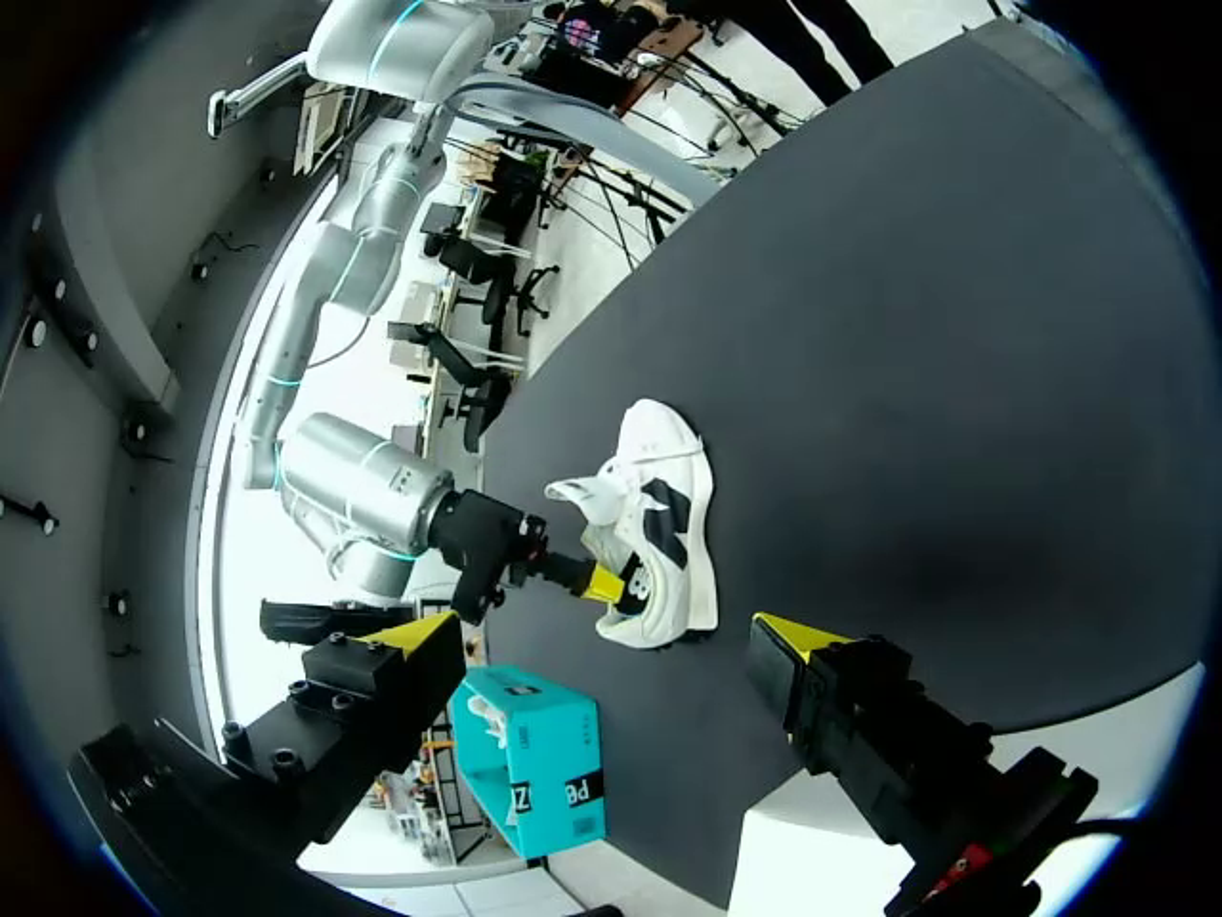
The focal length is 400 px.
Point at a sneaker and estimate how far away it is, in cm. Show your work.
Position in the image: (646, 497)
Edges: (617, 450), (685, 631)
Apparent size = √((685 - 617)² + (631 - 450)²) = 193 px
Physical size ≈ 21.1 cm
Distance = focal length · physical size / apparent size = 400 · 21.1 / 193 = 43.7 cm
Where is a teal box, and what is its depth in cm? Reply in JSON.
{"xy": [537, 784], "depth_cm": 46.3}
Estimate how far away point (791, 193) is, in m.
0.363
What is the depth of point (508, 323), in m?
3.863
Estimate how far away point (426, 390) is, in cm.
334.6
